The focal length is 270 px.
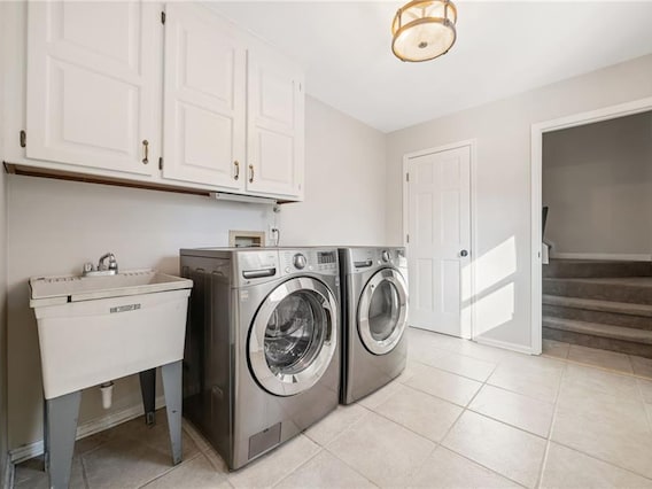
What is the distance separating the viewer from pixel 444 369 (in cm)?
219

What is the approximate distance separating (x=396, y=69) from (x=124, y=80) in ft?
6.10

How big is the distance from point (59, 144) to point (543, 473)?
2538 millimetres

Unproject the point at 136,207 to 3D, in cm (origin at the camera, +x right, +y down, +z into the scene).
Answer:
(-112, -22, 168)

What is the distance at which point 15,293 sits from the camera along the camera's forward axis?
4.53 feet

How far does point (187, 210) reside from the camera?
1.89 meters

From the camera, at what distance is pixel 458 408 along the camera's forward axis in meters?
1.66

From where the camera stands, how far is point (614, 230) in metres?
3.68

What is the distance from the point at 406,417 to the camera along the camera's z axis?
1.59 meters

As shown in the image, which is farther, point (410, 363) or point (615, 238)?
point (615, 238)

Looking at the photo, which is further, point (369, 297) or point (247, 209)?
point (247, 209)

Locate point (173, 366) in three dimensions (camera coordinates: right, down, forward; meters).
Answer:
(-0.70, 0.57, 1.31)

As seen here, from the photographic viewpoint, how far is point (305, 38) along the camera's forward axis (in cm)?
188

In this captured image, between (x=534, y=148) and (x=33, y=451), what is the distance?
3.97m

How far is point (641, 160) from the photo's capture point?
3.51 metres

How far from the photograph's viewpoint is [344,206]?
9.93ft

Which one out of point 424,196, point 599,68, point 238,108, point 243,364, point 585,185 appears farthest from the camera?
point 585,185

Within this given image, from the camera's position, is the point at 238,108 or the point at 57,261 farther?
the point at 238,108

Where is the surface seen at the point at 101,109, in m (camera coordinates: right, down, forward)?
(-1.02, -0.62, 1.31)

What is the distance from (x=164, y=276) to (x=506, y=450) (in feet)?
6.53

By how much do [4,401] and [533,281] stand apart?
349 centimetres

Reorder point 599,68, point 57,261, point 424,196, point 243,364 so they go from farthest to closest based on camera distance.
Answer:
point 424,196 > point 599,68 > point 57,261 > point 243,364

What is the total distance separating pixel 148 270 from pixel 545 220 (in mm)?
5218
